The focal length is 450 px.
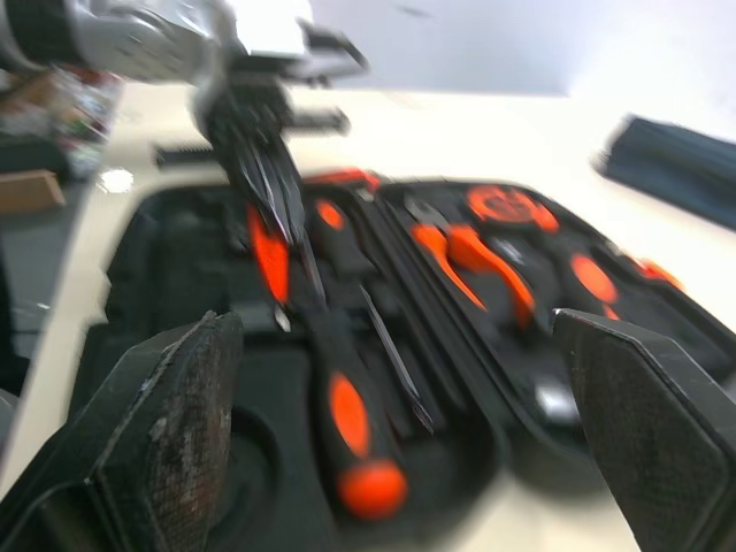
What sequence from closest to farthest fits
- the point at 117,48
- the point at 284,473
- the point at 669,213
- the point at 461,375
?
the point at 284,473, the point at 461,375, the point at 117,48, the point at 669,213

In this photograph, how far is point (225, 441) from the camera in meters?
0.086

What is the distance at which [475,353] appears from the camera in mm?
198

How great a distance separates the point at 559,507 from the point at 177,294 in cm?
19.7

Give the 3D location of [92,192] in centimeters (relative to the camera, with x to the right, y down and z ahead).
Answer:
(-20.2, -6.2, 32.7)

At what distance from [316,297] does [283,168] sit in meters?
0.095

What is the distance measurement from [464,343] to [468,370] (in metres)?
0.018

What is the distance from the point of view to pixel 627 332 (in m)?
0.076

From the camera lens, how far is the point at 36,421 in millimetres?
170

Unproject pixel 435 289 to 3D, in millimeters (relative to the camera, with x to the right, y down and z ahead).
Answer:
(35, 6, 234)

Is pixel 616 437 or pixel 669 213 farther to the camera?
pixel 669 213

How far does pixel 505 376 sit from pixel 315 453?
0.272 ft

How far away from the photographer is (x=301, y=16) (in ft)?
0.782

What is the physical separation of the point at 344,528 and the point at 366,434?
30mm

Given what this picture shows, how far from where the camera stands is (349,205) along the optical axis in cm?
30.8

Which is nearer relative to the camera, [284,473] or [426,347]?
[284,473]

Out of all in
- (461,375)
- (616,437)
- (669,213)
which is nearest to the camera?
(616,437)

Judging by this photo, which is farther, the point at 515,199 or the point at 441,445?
the point at 515,199

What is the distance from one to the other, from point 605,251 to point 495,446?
0.604 feet

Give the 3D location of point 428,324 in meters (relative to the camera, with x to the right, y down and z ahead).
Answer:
(0.028, 0.023, 0.211)

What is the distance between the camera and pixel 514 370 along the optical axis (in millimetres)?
196

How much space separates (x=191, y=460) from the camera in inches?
2.64

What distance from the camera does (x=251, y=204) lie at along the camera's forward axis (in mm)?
273
